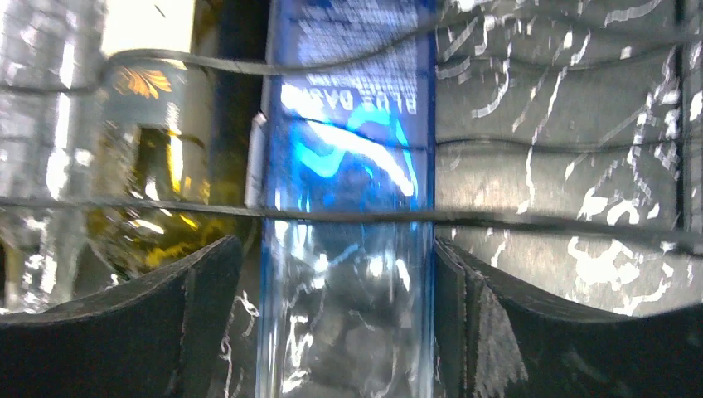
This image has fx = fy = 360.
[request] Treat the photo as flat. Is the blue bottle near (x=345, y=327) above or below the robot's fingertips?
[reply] The blue bottle near (x=345, y=327) appears below the robot's fingertips in the photo.
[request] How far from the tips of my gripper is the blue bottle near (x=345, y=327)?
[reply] About 3.7 centimeters straight-line.
